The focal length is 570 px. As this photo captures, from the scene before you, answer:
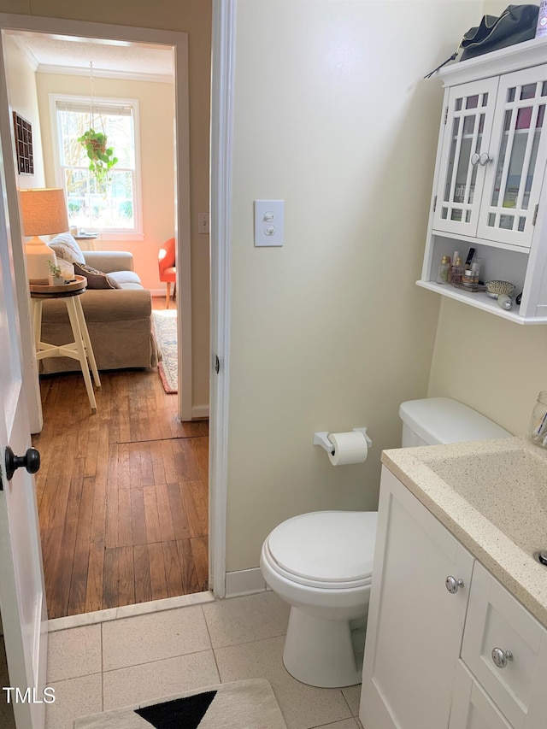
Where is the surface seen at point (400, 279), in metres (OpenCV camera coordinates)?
(0.43, -0.28, 1.92)

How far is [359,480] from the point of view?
83.6 inches

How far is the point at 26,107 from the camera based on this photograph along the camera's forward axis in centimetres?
520

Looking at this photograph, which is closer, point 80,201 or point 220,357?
point 220,357

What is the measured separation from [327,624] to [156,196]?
607 cm

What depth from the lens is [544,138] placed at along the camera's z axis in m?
1.28

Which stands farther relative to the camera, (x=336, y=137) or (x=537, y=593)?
(x=336, y=137)

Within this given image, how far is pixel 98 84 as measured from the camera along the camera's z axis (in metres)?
6.34

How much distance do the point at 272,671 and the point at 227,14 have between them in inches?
75.9

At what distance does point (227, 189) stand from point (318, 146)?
307 mm

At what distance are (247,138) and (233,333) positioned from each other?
1.90ft

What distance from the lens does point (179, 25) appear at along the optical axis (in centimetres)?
289

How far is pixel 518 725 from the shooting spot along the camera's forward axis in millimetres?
969

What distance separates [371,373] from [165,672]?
1.17 meters

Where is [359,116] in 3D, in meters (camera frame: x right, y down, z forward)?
(0.26, -0.74, 1.72)

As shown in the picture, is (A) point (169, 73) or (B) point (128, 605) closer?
(B) point (128, 605)

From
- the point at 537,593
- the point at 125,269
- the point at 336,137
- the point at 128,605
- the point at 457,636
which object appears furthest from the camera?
the point at 125,269

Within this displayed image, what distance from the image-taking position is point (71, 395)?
3840 mm

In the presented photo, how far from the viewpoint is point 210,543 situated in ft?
6.79

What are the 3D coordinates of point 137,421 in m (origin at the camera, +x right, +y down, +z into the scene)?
(-0.84, 0.35, 3.52)

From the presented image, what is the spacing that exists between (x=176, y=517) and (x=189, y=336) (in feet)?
3.82

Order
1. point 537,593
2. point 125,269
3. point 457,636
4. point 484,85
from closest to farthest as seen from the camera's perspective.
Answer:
point 537,593, point 457,636, point 484,85, point 125,269

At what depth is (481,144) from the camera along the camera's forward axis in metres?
1.47
